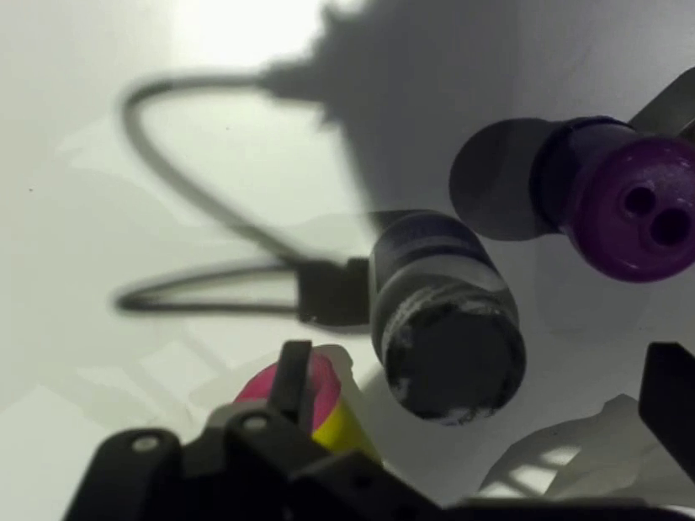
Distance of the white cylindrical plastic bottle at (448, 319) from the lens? 6.5 inches
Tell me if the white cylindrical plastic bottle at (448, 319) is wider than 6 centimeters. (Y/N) N
